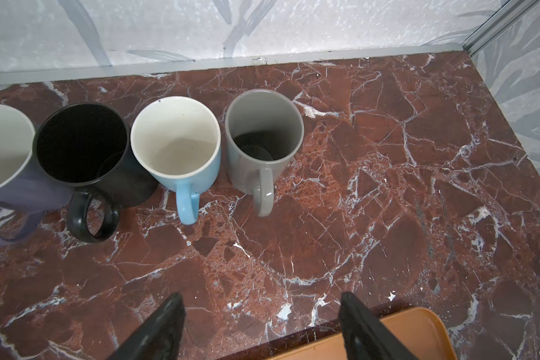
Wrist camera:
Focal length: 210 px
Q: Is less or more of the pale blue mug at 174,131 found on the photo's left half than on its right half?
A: More
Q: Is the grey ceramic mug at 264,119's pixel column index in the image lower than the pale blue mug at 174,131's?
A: No
